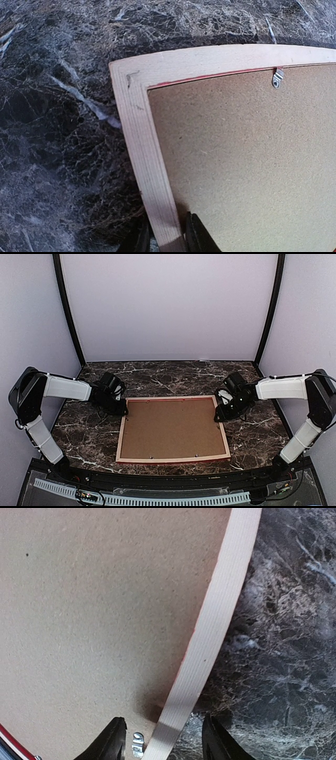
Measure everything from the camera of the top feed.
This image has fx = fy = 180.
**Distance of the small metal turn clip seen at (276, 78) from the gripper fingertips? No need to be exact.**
12 centimetres

